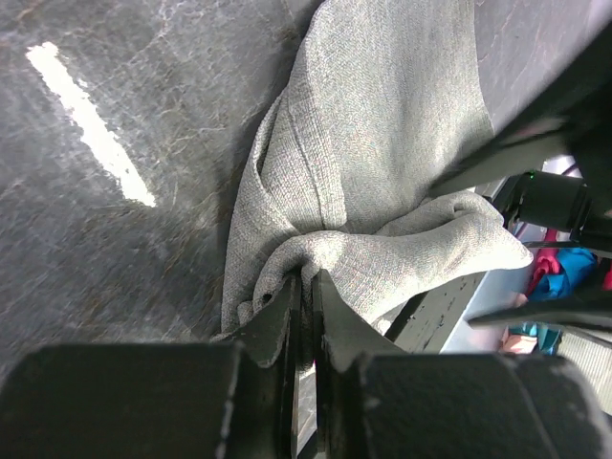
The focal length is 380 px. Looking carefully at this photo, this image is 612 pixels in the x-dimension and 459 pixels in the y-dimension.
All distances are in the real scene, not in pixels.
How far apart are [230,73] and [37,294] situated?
0.081 m

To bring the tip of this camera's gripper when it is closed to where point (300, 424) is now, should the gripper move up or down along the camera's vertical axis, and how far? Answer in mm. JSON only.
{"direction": "down", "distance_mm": 94}

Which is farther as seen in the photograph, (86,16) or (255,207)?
(255,207)

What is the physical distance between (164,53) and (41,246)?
0.191 ft

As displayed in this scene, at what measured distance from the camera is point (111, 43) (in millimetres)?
89

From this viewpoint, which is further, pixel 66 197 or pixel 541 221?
pixel 541 221

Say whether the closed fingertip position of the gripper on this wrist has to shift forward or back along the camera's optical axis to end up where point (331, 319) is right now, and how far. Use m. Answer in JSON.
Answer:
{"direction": "back", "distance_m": 0.056}

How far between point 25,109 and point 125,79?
2.3cm

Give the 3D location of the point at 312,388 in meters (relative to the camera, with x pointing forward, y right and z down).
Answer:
(0.215, 0.000, 0.091)

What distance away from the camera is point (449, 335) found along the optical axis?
408mm

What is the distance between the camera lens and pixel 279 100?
0.132 meters

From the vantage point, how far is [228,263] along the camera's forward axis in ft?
0.445

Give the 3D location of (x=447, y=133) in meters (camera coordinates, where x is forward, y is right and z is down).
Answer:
(0.239, 0.087, -0.063)

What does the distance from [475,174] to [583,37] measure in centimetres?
50.0

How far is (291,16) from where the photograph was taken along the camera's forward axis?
12.6cm

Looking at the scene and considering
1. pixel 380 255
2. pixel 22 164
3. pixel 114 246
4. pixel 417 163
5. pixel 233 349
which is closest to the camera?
pixel 233 349

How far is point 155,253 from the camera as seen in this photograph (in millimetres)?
114

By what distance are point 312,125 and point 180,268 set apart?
0.068 meters

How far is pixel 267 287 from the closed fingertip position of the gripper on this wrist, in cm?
2.0

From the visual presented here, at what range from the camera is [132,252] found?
108 mm

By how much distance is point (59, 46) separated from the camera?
8.1cm

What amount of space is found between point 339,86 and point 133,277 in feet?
0.351

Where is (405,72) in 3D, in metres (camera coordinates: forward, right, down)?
(0.189, 0.048, -0.080)

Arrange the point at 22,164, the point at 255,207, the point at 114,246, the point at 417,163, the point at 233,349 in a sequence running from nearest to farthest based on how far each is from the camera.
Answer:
the point at 233,349, the point at 22,164, the point at 114,246, the point at 255,207, the point at 417,163

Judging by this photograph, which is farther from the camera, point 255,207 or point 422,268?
point 422,268

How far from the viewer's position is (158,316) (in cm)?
12.2

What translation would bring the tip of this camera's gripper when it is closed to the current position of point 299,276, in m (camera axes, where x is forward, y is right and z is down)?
(-0.014, -0.003, -0.002)
